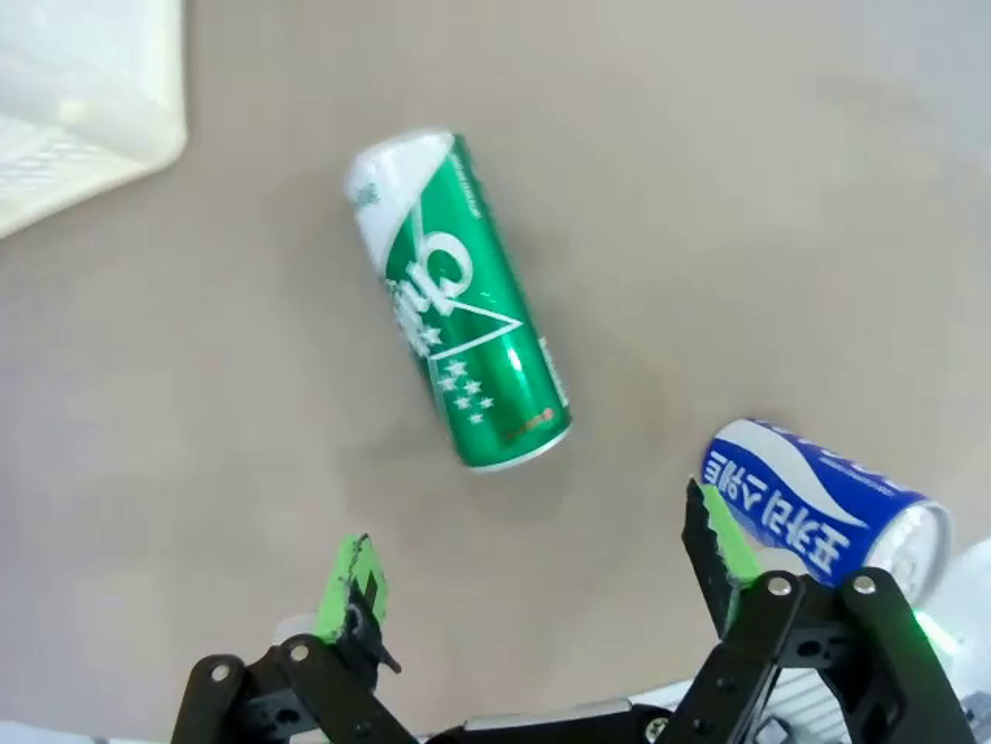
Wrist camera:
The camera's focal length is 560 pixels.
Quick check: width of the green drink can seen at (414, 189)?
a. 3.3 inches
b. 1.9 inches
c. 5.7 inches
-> b. 1.9 inches
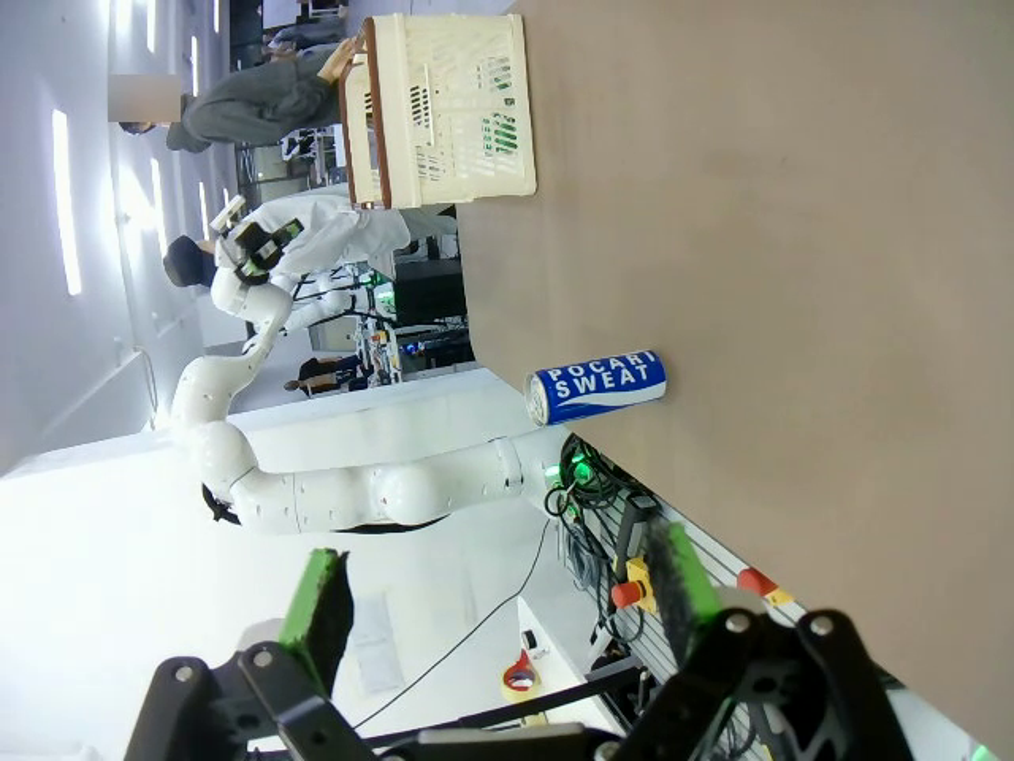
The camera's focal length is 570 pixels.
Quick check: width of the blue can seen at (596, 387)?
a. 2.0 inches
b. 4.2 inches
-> a. 2.0 inches
